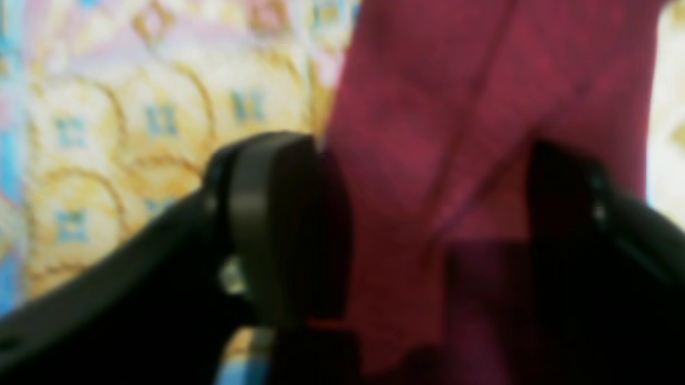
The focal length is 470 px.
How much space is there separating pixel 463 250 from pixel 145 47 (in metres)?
0.11

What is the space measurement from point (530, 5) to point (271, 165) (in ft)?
0.25

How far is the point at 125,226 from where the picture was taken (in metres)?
0.14

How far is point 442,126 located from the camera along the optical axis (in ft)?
0.34

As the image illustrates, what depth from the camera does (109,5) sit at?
5.72 inches

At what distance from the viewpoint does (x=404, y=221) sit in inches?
4.20

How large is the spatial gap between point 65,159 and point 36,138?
0.038 ft

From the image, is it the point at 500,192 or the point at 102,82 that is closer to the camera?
the point at 500,192

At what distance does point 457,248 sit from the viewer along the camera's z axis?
0.341 ft

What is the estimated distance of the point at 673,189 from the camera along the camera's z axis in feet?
0.34

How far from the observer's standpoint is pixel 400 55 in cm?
12.0

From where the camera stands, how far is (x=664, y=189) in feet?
0.34

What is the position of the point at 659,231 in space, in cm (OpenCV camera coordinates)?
(5.2, 0.6, 6.9)

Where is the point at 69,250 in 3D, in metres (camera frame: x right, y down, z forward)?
(-0.078, 0.017, 0.148)

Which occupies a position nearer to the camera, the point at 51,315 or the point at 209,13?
the point at 51,315

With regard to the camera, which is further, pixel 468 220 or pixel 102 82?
pixel 102 82

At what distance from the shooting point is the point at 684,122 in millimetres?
105

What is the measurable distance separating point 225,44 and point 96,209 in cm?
6.1

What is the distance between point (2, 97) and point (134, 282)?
0.12m

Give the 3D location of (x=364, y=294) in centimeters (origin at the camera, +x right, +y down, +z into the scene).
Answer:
(0.6, 2.4, 11.0)

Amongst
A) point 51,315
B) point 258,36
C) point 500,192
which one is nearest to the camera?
point 51,315

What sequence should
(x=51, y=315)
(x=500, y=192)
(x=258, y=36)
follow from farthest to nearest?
1. (x=258, y=36)
2. (x=500, y=192)
3. (x=51, y=315)
